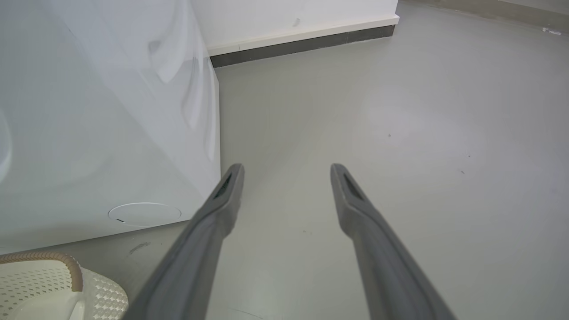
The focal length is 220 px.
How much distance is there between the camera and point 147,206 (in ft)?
1.213

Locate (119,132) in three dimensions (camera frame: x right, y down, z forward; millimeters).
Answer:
(-176, -27, 233)

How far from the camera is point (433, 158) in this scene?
518 millimetres

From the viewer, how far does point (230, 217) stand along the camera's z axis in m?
0.087

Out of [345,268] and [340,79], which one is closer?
[345,268]

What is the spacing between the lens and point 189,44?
478mm

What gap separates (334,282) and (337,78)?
596mm

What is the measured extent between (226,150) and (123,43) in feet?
1.259

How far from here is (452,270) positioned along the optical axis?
37.8 cm

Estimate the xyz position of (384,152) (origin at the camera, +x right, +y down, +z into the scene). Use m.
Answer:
(0.251, -0.012, 0.540)

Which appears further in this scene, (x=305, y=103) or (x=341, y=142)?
(x=305, y=103)

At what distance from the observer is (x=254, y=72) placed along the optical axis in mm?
792

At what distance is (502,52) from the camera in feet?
2.431

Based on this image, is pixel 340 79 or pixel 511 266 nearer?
pixel 511 266

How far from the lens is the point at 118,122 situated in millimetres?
222

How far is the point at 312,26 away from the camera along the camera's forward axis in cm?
76.8

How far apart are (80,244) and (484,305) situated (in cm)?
77.8

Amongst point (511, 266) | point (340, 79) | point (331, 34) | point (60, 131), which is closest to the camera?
point (60, 131)

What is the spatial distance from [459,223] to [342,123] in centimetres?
34.6

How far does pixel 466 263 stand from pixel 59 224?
72.2 cm

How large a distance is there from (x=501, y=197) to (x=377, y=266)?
57.9cm

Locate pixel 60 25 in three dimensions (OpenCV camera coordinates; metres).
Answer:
(-0.159, -0.095, 0.147)

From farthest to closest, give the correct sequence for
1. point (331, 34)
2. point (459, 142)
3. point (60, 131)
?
point (331, 34)
point (459, 142)
point (60, 131)
